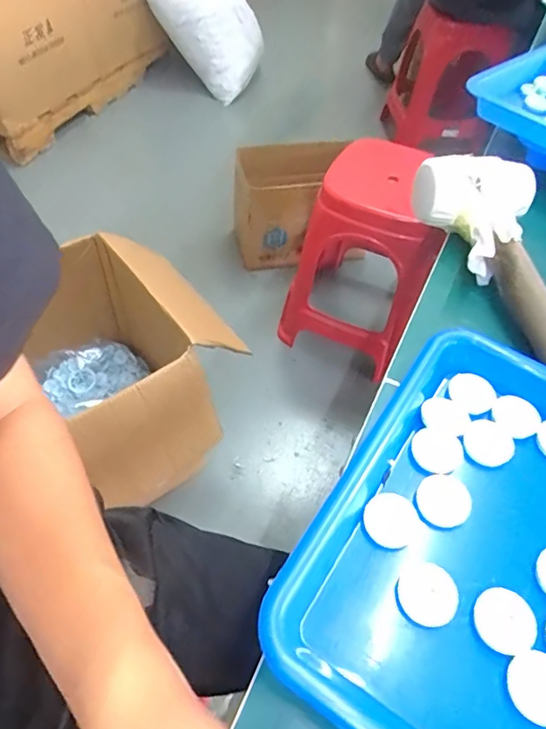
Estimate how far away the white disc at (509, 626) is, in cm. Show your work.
Edges: (505, 588), (505, 655)
Real size ≈ 3.6 cm
Size in pixels = 655 − 588 = 67 px
Focal length ≈ 500 px
Depth = focal length × real size ÷ size in pixels = 500 × 3.6 ÷ 67 = 26.9 cm
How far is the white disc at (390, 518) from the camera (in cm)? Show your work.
Edges: (390, 492), (391, 550)
Real size ≈ 3.4 cm
Size in pixels = √((391 − 390)² + (550 − 492)²) = 58 px
Depth = focal length × real size ÷ size in pixels = 500 × 3.4 ÷ 58 = 29.3 cm
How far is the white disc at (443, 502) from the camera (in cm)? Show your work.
Edges: (415, 502), (472, 502)
Real size ≈ 3.5 cm
Size in pixels = 472 − 415 = 57 px
Depth = focal length × real size ÷ size in pixels = 500 × 3.5 ÷ 57 = 30.7 cm
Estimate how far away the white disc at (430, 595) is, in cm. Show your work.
Edges: (427, 562), (427, 628)
Real size ≈ 3.6 cm
Size in pixels = 628 − 562 = 66 px
Depth = focal length × real size ÷ size in pixels = 500 × 3.6 ÷ 66 = 27.3 cm
